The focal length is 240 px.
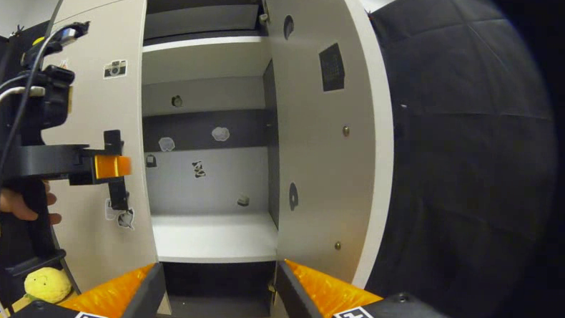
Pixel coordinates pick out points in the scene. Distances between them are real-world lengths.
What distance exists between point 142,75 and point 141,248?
0.493 metres

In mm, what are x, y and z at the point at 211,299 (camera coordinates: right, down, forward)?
(-156, 417, 473)

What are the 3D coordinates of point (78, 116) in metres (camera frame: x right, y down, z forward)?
(-0.360, -0.095, 0.284)

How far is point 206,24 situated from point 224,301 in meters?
0.881

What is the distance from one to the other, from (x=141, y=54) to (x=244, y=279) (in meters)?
0.688

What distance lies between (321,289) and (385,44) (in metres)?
1.159

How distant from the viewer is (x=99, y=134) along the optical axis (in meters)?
0.300

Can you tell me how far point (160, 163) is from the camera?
0.625m

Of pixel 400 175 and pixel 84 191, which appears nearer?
pixel 84 191

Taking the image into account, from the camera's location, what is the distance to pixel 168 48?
0.354m

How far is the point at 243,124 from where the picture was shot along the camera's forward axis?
0.665m

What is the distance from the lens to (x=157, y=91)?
0.596 metres

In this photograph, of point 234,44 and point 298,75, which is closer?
point 298,75

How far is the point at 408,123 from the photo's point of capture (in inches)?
34.48

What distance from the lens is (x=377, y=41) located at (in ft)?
0.418

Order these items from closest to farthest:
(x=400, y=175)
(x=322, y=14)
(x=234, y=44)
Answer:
(x=322, y=14), (x=234, y=44), (x=400, y=175)

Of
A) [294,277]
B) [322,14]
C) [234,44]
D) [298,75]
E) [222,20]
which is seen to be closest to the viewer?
[294,277]

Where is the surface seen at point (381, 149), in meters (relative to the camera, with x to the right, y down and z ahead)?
(0.062, -0.007, 0.132)

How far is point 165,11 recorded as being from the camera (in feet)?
1.349

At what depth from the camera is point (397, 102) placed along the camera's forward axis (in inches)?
34.36

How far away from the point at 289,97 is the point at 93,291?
1.043ft

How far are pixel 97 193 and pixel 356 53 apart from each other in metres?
0.449

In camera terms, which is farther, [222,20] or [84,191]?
[222,20]
